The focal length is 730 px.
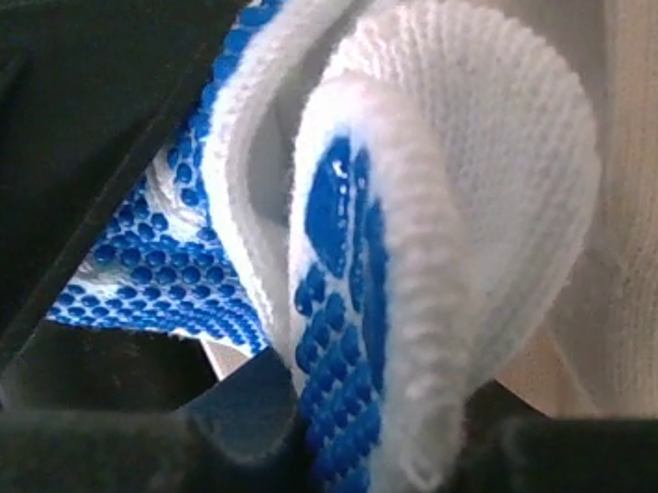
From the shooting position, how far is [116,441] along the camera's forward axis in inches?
1.31

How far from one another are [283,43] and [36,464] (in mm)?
63

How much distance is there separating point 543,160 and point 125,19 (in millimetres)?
70

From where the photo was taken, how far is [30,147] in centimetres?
11.4

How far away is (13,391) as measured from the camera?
23.4 cm

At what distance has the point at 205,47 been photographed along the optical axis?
0.369 feet

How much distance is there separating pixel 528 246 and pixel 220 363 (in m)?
0.19

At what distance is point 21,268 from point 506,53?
85mm

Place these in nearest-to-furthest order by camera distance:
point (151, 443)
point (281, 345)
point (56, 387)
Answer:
point (151, 443)
point (281, 345)
point (56, 387)

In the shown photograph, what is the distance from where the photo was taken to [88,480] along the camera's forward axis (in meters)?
0.03

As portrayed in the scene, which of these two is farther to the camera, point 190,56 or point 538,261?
point 190,56

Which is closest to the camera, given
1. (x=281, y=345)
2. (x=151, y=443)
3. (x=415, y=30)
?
(x=151, y=443)

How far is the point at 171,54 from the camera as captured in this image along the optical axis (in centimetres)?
11.2

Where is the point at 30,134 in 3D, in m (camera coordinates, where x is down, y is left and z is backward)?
(-0.017, 0.045, -0.113)

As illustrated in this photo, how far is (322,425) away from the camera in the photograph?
0.07 meters

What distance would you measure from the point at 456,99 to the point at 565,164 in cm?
1.3

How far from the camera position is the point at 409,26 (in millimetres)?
70

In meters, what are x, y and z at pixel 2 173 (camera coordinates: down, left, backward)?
(-0.011, 0.050, -0.115)

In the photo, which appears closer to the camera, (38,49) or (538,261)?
(538,261)

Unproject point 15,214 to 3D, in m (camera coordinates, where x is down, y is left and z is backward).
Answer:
(-0.005, 0.049, -0.117)

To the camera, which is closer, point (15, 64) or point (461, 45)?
point (461, 45)

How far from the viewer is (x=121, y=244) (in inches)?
5.23

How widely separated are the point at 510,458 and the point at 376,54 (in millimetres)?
47
